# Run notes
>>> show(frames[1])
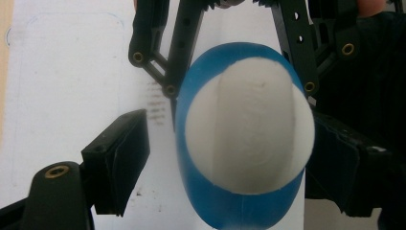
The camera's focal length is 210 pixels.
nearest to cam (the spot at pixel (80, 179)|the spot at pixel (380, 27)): spot at pixel (80, 179)
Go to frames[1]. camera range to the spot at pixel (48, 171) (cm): 6.7
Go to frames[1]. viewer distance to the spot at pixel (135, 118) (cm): 9.3
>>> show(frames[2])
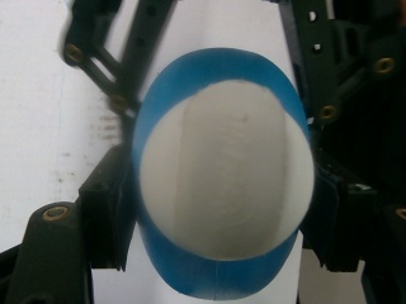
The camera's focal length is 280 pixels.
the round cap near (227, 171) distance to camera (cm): 6.0
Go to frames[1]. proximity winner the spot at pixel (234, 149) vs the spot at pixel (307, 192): spot at pixel (234, 149)
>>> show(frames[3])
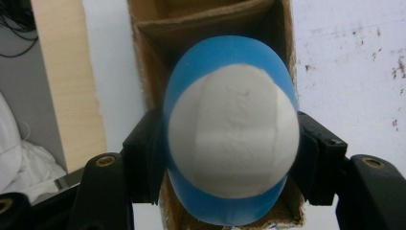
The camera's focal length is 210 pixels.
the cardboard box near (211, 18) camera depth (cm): 13.8
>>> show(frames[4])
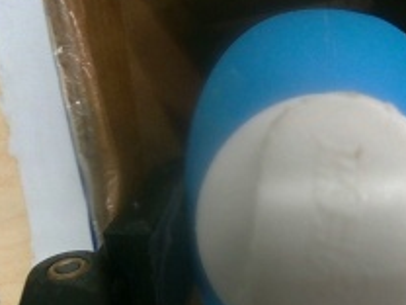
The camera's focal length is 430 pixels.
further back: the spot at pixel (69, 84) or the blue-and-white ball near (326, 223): spot at pixel (69, 84)
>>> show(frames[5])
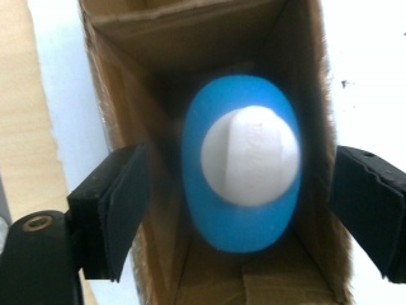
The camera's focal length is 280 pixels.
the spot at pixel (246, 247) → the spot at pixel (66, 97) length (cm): 25.4
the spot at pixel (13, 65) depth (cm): 30.2
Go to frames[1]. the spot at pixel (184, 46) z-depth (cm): 10.0
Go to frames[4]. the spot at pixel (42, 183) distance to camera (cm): 27.9
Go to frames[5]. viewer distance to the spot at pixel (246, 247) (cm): 12.9
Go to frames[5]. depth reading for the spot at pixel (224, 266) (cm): 18.1
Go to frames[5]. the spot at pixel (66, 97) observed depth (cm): 29.4
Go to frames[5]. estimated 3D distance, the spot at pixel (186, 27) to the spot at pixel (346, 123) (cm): 20.6
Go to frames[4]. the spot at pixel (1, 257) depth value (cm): 29.7
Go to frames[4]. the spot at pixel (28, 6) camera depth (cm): 26.7
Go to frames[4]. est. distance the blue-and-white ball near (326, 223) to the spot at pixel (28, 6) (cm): 25.7
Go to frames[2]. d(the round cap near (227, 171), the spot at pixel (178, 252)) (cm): 2.9
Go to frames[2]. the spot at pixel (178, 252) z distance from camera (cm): 7.4
